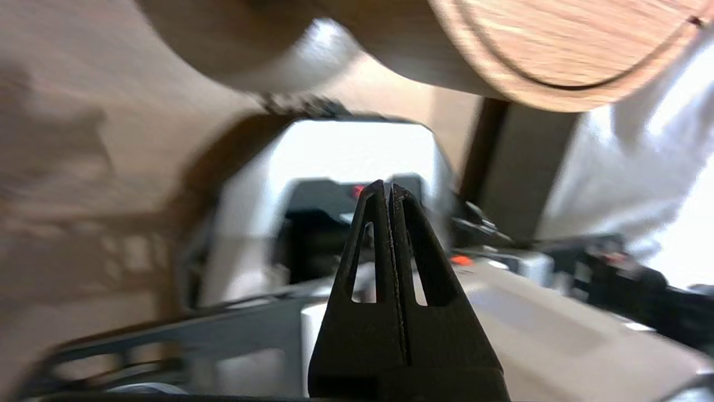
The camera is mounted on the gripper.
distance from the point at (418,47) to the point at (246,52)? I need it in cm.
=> 56.1cm.
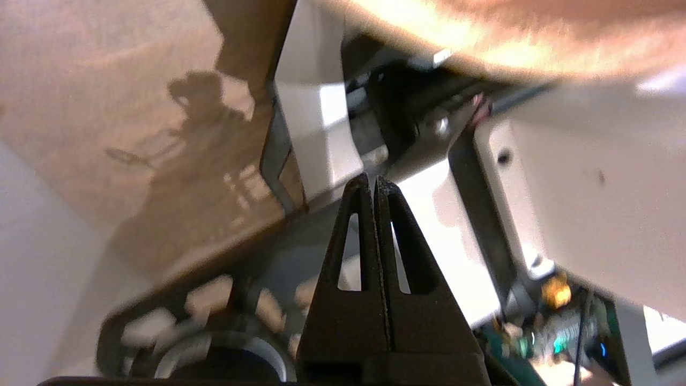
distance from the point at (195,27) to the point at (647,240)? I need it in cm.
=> 68.4cm.
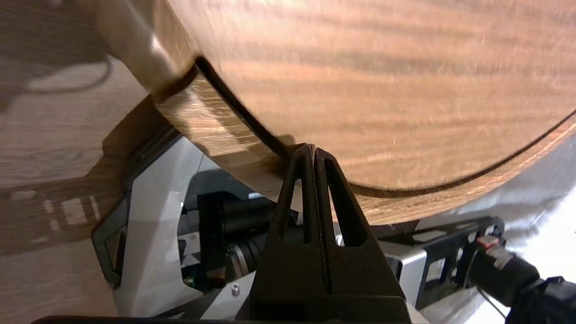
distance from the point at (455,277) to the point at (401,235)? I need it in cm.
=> 14.1cm.
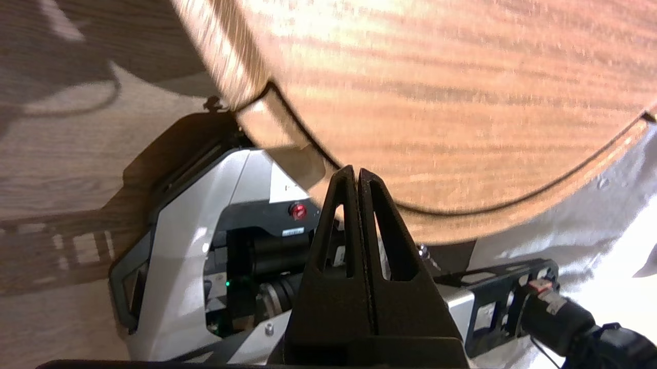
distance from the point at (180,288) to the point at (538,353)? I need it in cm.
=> 69.0cm.
